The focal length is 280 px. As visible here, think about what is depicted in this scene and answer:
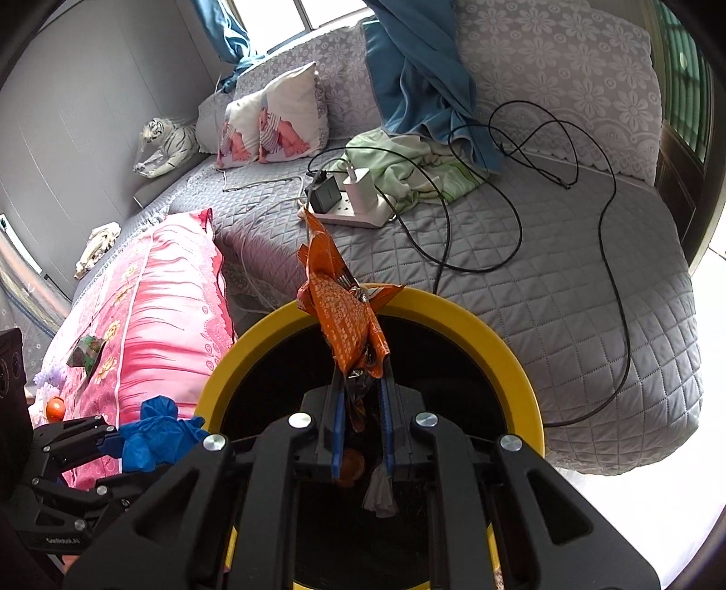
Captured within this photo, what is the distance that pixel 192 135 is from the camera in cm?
173.5

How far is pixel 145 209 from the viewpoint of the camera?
1526 mm

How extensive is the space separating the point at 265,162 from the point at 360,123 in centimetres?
43.7

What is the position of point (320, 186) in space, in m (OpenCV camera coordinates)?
(-0.076, -0.193, 0.468)

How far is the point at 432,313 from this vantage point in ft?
0.689

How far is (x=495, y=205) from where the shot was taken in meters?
0.431

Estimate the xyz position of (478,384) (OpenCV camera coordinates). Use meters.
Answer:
(0.087, 0.067, 0.190)

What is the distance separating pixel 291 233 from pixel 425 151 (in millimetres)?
317

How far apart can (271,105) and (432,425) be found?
117.4 cm

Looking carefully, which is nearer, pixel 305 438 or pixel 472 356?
pixel 305 438

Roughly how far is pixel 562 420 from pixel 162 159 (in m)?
2.607

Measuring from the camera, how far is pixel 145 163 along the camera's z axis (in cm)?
152.8

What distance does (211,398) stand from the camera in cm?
21.4

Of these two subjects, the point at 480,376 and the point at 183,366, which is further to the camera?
the point at 183,366

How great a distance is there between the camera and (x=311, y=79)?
2.499ft

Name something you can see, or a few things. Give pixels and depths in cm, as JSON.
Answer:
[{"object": "toy tiger", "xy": [165, 144], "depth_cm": 158.5}, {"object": "pink floral pillow", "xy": [154, 300], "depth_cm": 33.9}, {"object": "grey quilted sofa", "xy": [567, 291], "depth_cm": 28.1}, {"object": "white power strip", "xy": [351, 216], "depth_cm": 47.3}]

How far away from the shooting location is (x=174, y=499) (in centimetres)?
4.3
